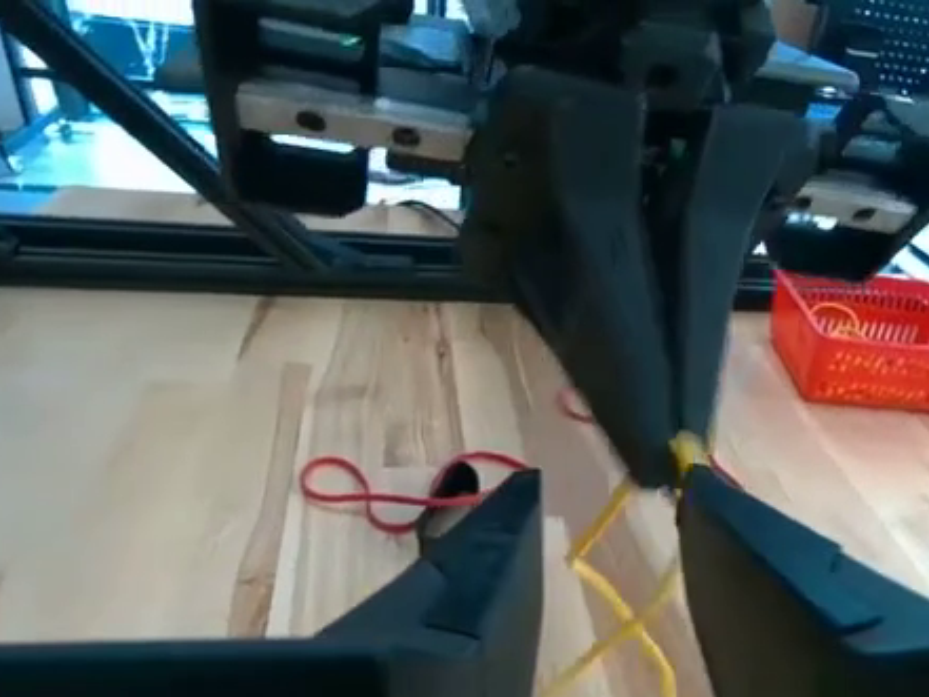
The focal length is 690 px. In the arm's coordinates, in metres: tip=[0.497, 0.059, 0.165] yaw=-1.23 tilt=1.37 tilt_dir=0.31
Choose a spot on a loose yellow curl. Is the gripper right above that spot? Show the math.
Loose yellow curl: at (616, 601)
Going straight down, the gripper lands: below the picture
Offset right in the picture ≈ 0.038 m
Offset up in the picture ≈ 0.123 m
Picture right, in the arm's axes = (cos(yaw), sin(yaw)) = (cos(-1.23), sin(-1.23)) = (0.334, -0.942)
Picture up, in the arm's axes = (-sin(yaw), cos(yaw)) = (0.942, 0.334)
Move = offset right × picture right + offset up × picture up = 0.038 × (0.334, -0.942) + 0.123 × (0.942, 0.334) = (0.129, 0.005) m
New position = tip + move = (0.497, 0.059) + (0.129, 0.005) = (0.626, 0.064) m
Distance to move = √(0.129² + 0.005²) = 0.129 m
Lined up (within 0.02 m)? 0.129 ≥ 0.02, so no
